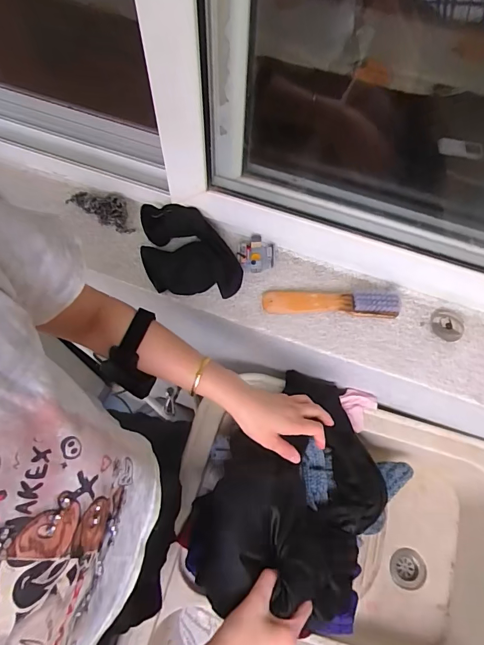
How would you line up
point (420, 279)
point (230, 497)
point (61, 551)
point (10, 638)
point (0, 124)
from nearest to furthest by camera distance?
point (10, 638)
point (61, 551)
point (230, 497)
point (420, 279)
point (0, 124)

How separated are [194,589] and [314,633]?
0.198 meters

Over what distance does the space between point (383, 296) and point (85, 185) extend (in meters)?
0.517

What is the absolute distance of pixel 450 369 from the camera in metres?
0.607

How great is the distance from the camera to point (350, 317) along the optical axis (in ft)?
2.065

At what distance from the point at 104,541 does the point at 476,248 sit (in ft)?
1.838

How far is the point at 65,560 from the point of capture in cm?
29.3

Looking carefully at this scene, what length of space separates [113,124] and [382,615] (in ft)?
3.036

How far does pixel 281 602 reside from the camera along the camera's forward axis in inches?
18.15

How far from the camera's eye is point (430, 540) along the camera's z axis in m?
0.744

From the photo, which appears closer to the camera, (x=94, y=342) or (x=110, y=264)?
(x=94, y=342)

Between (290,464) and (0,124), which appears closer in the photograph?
(290,464)

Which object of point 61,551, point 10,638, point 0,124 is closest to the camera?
point 10,638

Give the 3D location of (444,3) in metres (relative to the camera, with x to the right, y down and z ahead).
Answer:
(0.756, -1.193, 1.538)

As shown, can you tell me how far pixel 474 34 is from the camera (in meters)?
1.501

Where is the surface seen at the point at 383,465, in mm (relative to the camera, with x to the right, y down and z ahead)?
(242, 245, 703)

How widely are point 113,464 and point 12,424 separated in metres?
0.107

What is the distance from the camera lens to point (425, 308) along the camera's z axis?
0.638 m

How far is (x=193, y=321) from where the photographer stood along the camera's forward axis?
66.6 cm

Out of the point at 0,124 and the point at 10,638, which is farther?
the point at 0,124

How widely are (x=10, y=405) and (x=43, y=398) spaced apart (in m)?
0.025

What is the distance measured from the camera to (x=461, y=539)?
74.0cm

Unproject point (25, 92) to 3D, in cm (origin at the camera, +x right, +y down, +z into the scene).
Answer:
(-34.3, -36.4, 65.1)
